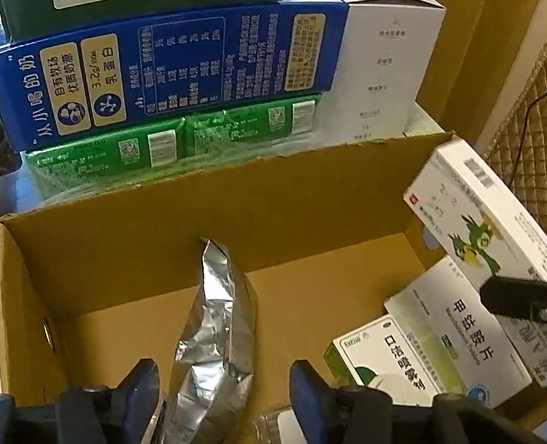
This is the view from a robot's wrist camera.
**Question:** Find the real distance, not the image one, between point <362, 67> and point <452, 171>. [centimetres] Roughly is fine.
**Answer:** 25

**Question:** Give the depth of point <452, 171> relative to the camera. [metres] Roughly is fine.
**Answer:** 0.20

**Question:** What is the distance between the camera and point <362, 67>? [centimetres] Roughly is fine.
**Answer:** 41

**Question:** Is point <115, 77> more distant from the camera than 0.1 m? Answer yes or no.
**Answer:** Yes.

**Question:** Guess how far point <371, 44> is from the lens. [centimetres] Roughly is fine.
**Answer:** 39

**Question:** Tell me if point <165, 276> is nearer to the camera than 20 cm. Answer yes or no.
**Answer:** No.

